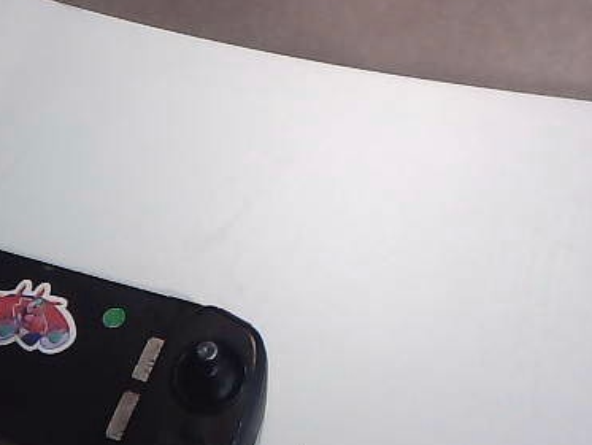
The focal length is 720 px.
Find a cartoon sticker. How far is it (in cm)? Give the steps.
Pixel: (29, 317)
Endpoints: (23, 346), (33, 288)
Apparent span = sqrt((33 - 23)^2 + (346 - 288)^2) = 59 px
True span: about 2.7 cm
Depth = focal length * true span / apparent span = 720 * 2.7 / 59 = 32.9 cm
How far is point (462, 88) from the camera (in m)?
0.40
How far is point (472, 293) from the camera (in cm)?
33.8
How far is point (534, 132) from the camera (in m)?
0.38
